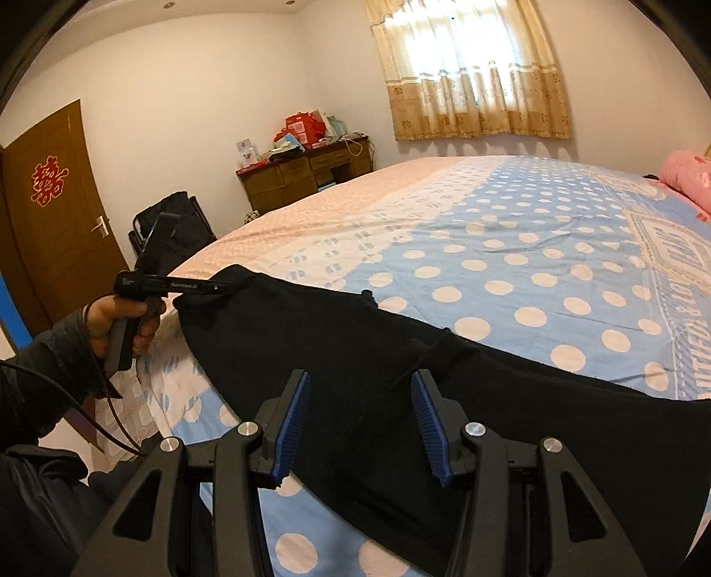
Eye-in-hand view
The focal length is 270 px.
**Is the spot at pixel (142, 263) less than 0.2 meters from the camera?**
No

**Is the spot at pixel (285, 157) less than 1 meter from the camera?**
No

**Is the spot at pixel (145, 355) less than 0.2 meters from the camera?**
No

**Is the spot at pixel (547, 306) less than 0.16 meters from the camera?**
No

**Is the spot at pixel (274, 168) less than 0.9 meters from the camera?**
No

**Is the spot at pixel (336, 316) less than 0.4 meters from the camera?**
Yes

